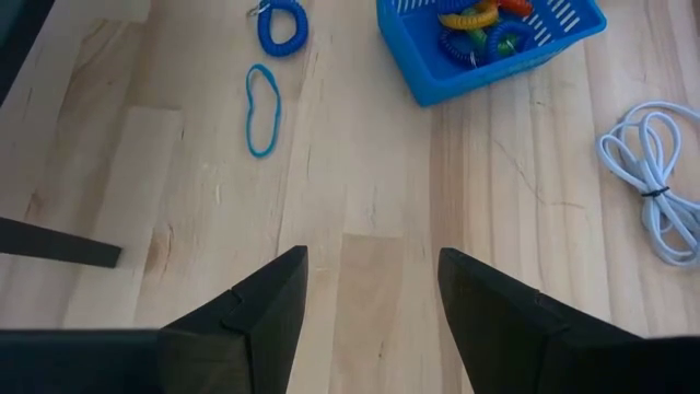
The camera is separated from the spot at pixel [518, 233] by 28 centimeters.
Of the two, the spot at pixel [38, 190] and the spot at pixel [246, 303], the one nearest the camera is the spot at pixel [246, 303].
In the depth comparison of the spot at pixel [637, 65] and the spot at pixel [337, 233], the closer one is the spot at pixel [337, 233].
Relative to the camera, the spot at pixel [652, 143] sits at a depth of 29 centimeters.
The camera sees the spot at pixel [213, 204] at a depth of 27 centimeters.
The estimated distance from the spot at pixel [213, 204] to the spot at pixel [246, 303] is 21 centimeters.
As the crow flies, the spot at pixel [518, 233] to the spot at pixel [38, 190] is 36 centimeters.
